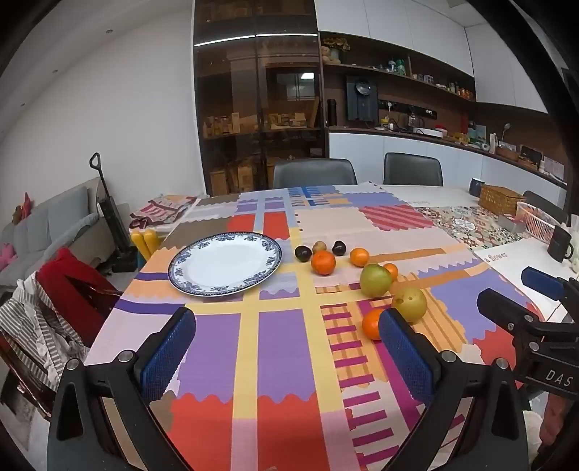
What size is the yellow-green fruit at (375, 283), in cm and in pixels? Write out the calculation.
Actual size ≈ 4.8 cm
Endpoints: (375, 263), (375, 297)
Apparent size = 297 − 263 = 34 px
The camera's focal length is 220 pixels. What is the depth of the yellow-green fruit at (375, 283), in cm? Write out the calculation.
Distance = focal length × actual size / apparent size = 220 × 4.8 / 34 = 31.1 cm
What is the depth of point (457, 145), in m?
1.291
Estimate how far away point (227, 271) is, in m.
0.387
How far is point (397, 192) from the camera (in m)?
0.806
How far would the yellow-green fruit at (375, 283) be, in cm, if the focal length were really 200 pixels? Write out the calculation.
Distance = focal length × actual size / apparent size = 200 × 4.8 / 34 = 28.2 cm
